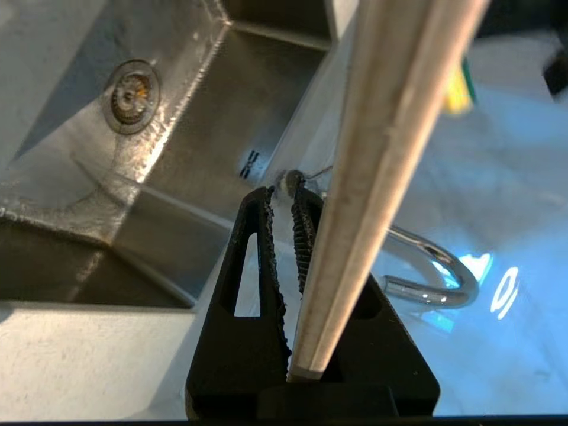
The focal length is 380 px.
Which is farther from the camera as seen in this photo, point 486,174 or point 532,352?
point 486,174

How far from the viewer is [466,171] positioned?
2.192ft

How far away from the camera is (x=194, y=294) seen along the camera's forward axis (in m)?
0.568

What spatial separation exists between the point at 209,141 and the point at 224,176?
0.229ft

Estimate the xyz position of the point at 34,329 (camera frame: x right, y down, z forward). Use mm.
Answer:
(-202, 95, 285)

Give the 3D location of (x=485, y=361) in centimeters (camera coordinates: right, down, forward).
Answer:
(29.2, 21.8, 58.0)

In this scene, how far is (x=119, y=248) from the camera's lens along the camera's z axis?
60.2 cm

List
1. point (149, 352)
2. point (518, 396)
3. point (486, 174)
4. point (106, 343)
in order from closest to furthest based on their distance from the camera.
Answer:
1. point (106, 343)
2. point (149, 352)
3. point (518, 396)
4. point (486, 174)

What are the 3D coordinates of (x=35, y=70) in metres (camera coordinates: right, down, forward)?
(-0.145, -0.083, 0.206)

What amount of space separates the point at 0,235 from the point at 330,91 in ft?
1.793

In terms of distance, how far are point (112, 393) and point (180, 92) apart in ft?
1.527

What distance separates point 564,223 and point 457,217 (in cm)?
15.0

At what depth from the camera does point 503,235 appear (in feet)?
2.070

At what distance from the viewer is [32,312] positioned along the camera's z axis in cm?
27.6

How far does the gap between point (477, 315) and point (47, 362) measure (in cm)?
57.8

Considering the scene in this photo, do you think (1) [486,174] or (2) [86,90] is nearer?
(2) [86,90]

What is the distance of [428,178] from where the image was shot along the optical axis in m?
0.673

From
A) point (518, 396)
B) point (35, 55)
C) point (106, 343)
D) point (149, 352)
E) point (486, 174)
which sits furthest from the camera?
point (486, 174)

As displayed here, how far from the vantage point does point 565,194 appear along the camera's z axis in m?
0.632

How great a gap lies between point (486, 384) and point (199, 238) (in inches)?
18.62

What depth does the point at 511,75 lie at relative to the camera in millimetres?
704

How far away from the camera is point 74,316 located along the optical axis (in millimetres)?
322

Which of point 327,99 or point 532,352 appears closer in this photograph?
point 532,352
